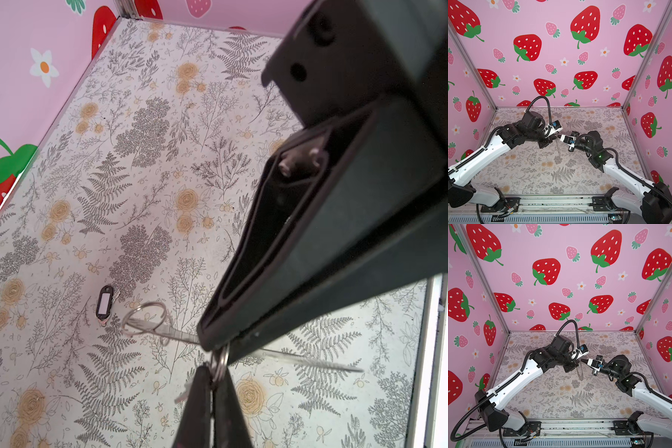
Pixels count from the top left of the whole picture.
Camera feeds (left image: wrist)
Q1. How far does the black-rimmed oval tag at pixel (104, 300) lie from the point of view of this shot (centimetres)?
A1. 38.0 centimetres

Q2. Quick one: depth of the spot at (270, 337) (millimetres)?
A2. 75 millimetres

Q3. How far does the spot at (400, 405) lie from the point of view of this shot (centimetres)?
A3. 30.4 centimetres

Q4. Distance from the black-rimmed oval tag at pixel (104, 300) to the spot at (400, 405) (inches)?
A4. 16.5 inches

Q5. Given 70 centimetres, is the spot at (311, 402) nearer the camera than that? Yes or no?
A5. Yes

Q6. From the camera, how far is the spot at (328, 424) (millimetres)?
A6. 303 millimetres

